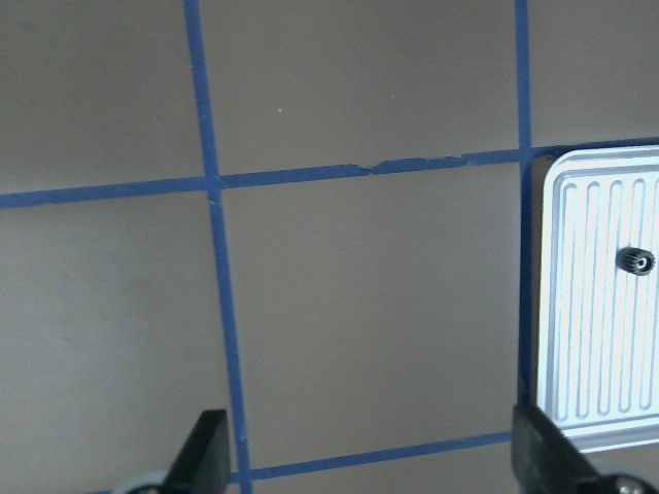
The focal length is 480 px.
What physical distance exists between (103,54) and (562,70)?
334mm

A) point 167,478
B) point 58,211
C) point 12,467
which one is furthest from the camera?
point 12,467

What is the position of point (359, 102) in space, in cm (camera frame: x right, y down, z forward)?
(2.1, -10.6, 35.1)

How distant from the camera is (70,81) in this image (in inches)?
12.88

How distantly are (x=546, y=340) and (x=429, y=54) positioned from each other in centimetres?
24.8

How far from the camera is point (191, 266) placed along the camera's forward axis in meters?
0.358

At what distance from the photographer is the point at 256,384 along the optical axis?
38.0 centimetres

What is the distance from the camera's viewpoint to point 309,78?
0.344 m

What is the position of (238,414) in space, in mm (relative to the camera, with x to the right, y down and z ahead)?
(-74, 134, 382)

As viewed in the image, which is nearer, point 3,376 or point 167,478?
point 167,478

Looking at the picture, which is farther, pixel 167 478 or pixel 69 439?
pixel 69 439

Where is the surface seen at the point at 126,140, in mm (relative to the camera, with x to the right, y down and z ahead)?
(-145, -75, 338)

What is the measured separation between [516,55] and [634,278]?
210 millimetres

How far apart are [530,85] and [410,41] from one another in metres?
0.099

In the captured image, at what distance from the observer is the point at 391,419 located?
0.398 meters

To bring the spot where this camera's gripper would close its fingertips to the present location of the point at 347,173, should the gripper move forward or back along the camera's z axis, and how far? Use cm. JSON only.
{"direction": "forward", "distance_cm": 19.9}

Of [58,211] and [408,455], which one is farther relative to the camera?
[408,455]

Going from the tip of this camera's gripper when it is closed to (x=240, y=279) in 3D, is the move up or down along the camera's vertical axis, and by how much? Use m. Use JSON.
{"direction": "up", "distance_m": 0.033}

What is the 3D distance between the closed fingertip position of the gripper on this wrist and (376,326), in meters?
0.224

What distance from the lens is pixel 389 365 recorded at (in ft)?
1.278

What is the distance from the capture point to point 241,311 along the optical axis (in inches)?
14.50

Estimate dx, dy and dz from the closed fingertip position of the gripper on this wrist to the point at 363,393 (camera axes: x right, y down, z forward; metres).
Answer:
(0.015, 0.062, 0.231)

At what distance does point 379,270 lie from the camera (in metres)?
0.375

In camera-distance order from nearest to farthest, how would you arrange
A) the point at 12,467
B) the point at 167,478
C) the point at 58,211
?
the point at 167,478, the point at 58,211, the point at 12,467

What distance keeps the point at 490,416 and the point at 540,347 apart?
2.86 inches

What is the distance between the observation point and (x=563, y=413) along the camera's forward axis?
413 millimetres

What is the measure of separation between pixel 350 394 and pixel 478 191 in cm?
19.1
